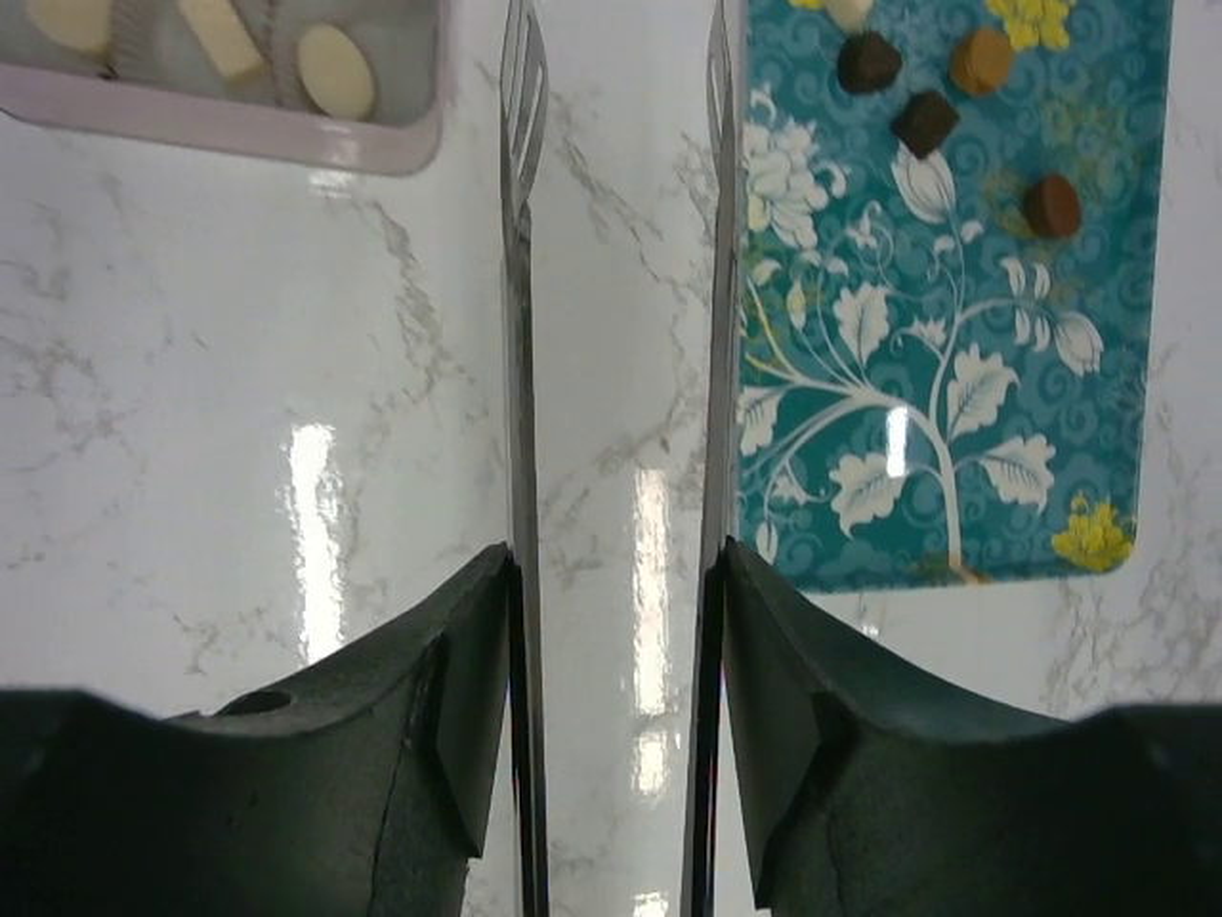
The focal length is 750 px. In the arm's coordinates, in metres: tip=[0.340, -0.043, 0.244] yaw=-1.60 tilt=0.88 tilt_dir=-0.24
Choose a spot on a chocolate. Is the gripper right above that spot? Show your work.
Chocolate: at (927, 123)
Where the gripper would land: (509, 487)
Error right in the picture ~ 0.217 m
Error up in the picture ~ 0.188 m
Picture right, in the arm's axes = (cos(yaw), sin(yaw)) = (cos(-1.60), sin(-1.60)) = (-0.029, -1.000)
Picture up, in the arm's axes = (-sin(yaw), cos(yaw)) = (1.000, -0.029)
Move = error right * picture right + error up * picture up = 0.217 * (-0.029, -1.000) + 0.188 * (1.000, -0.029) = (0.182, -0.222) m
Target = tip + move = (0.340, -0.043) + (0.182, -0.222) = (0.522, -0.265) m
Distance to move = sqrt(0.182**2 + (-0.222)**2) = 0.287 m
Lined up (within 0.02 m)? 0.287 >= 0.02, so no
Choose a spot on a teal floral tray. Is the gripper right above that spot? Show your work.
Teal floral tray: at (944, 367)
Where the gripper would land: (509, 487)
Error right in the picture ~ 0.244 m
Error up in the picture ~ 0.063 m
Picture right, in the arm's axes = (cos(yaw), sin(yaw)) = (cos(-1.60), sin(-1.60)) = (-0.029, -1.000)
Picture up, in the arm's axes = (-sin(yaw), cos(yaw)) = (1.000, -0.029)
Move = error right * picture right + error up * picture up = 0.244 * (-0.029, -1.000) + 0.063 * (1.000, -0.029) = (0.056, -0.246) m
Target = tip + move = (0.340, -0.043) + (0.056, -0.246) = (0.396, -0.289) m
Distance to move = sqrt(0.056**2 + (-0.246)**2) = 0.252 m
Lined up (within 0.02 m)? 0.252 >= 0.02, so no
